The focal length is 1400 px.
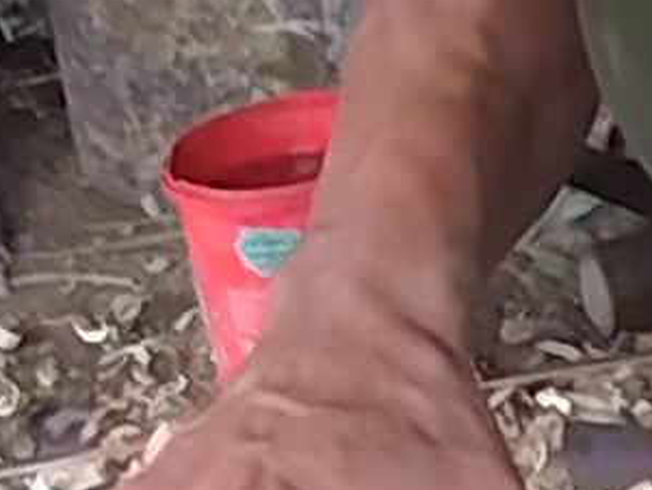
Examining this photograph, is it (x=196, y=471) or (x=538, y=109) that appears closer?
(x=196, y=471)

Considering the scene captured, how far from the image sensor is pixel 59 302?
0.993 meters

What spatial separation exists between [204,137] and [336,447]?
0.584m

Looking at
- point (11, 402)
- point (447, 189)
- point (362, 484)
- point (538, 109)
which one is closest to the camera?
point (362, 484)

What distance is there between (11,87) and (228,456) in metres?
1.184

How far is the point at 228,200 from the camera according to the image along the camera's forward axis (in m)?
0.772

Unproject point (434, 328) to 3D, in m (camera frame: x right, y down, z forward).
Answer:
(0.023, 0.018, 0.304)

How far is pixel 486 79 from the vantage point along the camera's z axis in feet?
1.233

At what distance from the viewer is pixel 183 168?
822mm

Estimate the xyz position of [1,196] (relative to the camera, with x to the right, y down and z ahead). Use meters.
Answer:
(-0.246, -0.038, 1.081)

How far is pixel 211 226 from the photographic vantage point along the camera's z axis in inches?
30.72

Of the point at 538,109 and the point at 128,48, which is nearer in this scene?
the point at 538,109

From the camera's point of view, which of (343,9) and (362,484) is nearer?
(362,484)

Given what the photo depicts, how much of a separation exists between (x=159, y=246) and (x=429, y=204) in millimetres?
725

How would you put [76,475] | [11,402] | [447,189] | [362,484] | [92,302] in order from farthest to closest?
[92,302] > [11,402] > [76,475] > [447,189] > [362,484]

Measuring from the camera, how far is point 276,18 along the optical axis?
1020 mm

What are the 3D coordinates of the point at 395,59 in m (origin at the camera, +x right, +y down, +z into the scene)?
(0.020, -0.053, 0.397)

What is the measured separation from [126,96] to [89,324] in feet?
0.638

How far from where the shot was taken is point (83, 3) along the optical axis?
3.398 feet

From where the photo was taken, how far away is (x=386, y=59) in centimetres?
39.9

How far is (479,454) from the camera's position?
0.282m

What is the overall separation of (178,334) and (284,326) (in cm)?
62.5

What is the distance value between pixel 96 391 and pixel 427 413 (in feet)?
2.043
